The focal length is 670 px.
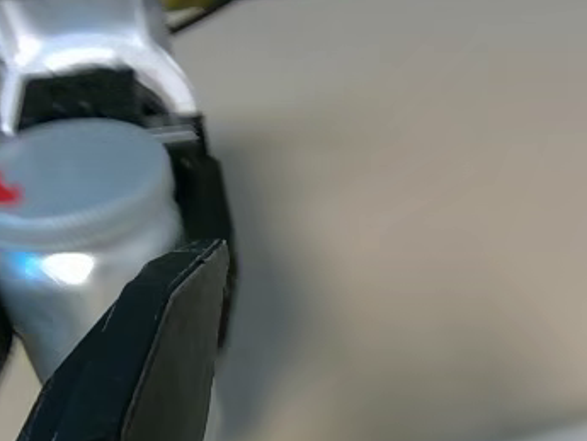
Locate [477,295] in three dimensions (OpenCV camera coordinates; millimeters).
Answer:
(99, 40, 353)

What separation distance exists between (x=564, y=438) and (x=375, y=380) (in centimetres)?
9.0

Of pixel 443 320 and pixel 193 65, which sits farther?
pixel 193 65

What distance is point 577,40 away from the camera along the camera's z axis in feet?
1.870

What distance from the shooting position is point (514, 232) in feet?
1.265

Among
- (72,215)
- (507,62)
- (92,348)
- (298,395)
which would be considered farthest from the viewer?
(507,62)

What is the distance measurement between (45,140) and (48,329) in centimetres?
5.0

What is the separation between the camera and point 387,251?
39.1 cm

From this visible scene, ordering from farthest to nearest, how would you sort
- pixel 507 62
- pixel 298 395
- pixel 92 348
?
pixel 507 62 > pixel 298 395 > pixel 92 348

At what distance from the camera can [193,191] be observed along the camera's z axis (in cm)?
20.7

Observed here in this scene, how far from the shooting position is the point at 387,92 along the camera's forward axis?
21.20 inches

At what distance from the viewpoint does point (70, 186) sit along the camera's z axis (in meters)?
0.170

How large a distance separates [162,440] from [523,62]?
20.86 inches

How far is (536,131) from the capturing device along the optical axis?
1.519ft

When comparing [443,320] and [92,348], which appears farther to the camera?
[443,320]

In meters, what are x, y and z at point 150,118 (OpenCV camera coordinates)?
(-0.046, -0.033, 0.224)

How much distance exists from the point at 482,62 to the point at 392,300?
0.288m

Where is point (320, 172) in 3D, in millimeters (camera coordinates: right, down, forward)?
(19, -33, 461)

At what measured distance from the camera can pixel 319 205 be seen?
433 mm

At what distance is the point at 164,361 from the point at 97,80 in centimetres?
15.6

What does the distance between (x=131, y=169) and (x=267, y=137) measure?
1.109 ft

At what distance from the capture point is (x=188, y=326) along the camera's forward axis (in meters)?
0.105

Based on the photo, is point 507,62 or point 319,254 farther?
point 507,62
